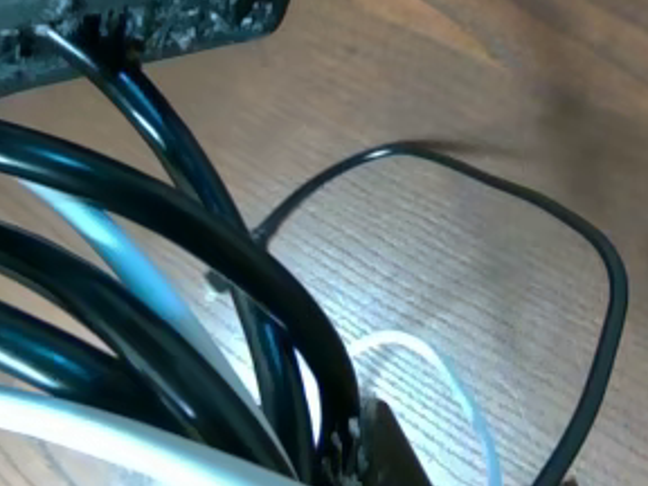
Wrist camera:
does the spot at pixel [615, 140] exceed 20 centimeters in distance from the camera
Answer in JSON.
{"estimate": true}
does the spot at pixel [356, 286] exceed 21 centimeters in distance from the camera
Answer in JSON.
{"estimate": true}
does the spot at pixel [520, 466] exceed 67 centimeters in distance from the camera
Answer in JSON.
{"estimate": false}
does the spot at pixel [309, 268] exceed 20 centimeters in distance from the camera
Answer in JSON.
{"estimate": true}
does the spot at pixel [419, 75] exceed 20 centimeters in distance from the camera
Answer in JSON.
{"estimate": true}
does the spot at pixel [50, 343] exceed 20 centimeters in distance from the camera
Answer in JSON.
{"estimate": false}
